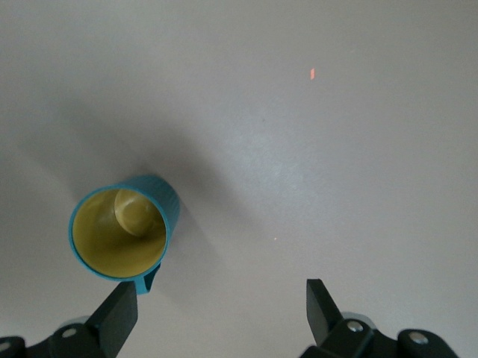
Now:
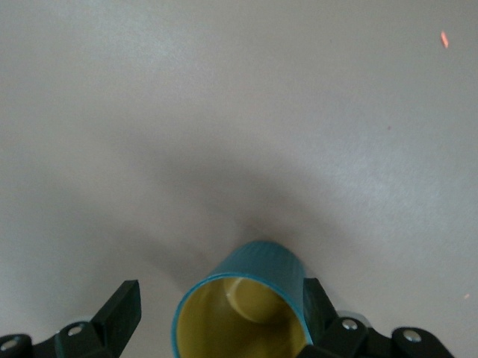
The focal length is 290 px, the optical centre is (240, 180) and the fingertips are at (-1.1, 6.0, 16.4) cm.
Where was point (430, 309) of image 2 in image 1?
[254, 244]
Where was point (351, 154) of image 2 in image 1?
[234, 130]
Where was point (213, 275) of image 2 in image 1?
[112, 185]
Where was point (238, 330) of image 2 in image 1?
[117, 238]
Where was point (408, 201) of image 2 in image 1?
[261, 172]
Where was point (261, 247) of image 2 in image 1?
[151, 179]
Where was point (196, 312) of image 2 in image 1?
[89, 215]
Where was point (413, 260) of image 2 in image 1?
[252, 211]
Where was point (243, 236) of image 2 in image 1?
[139, 169]
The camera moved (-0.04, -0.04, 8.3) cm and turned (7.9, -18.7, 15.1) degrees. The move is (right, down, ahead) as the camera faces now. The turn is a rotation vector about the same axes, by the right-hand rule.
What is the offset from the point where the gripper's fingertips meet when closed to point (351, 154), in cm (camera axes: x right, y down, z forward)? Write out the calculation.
Same point in image 1: (234, 130)
Lens distortion: small
With the camera's turn undone = (234, 130) rotated by (-7.9, 18.7, -15.1) degrees = (322, 160)
Shift in x = 322 - 351 = -29 px
Pixels from centre = 322 - 240 = 82 px
Depth = (focal length * move right - pixels from centre * move ahead) / shift = (290 * (-0.04) - 82 * 8.3) / (-29) = (-11.6 - 680.6) / (-29) = -692.2 / (-29) = 23.9 cm
Right of the camera = (x - centre x) * depth / focal length = (351 - 240) * 23.9 / 290 = 9.1 cm
Down from the camera = (y - centre y) * depth / focal length = (154 - 180) * 23.9 / 290 = -2.1 cm
From the fingertips = (right, down, depth) - fingertips = (9.1, -2.1, 23.9) - (-1.1, 6.0, 16.4) = (10.2, -8.1, 7.5) cm
Between the fingers? no
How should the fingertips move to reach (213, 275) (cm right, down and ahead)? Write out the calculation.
Same point in image 1: (112, 185)
Lens distortion: small
With the camera's turn undone = (112, 185) rotated by (-7.9, 18.7, -15.1) degrees = (222, 243)
Shift in y = 243 - 275 = -32 px
Pixels from centre = 243 - 180 = 63 px
Depth = (focal length * move down - pixels from centre * move ahead) / shift = (290 * (-0.04) - 63 * 8.3) / (-32) = (-11.6 - 522.9) / (-32) = -534.5 / (-32) = 16.7 cm
Right of the camera = (x - centre x) * depth / focal length = (213 - 240) * 16.7 / 290 = -1.6 cm
Down from the camera = (y - centre y) * depth / focal length = (275 - 180) * 16.7 / 290 = 5.5 cm
From the fingertips = (right, down, depth) - fingertips = (-1.6, 5.5, 16.7) - (-1.1, 6.0, 16.4) = (-0.5, -0.5, 0.3) cm
Between the fingers? yes
